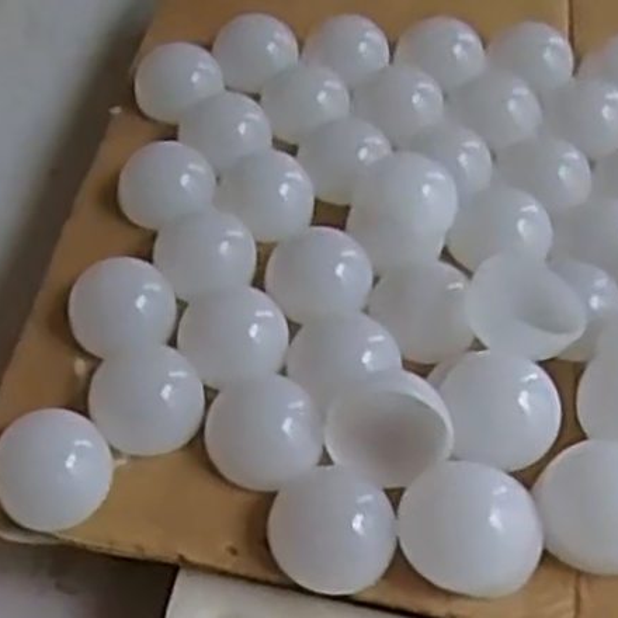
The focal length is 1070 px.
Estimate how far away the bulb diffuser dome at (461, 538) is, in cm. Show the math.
Opposite edges: (396, 529), (542, 529)
Actual span ≈ 7.4 cm
Apparent span = 542 − 396 = 146 px
Distance = focal length × actual span ÷ apparent span = 1070 × 7.4 ÷ 146 = 54.2 cm
